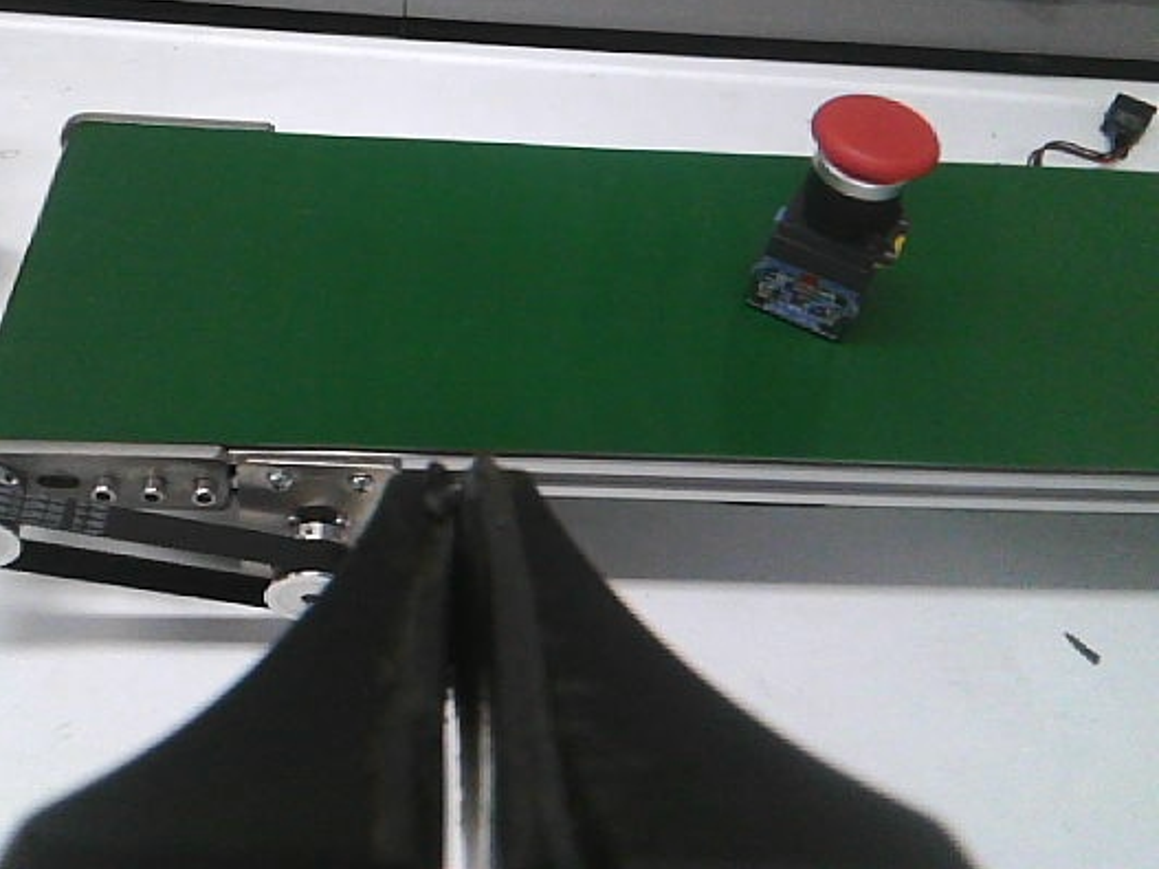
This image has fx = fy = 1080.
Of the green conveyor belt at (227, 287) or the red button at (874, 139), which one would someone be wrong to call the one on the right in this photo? the green conveyor belt
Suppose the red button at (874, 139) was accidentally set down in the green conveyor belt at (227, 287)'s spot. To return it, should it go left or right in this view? right
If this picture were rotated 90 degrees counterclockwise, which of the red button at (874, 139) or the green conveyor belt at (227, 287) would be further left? the red button
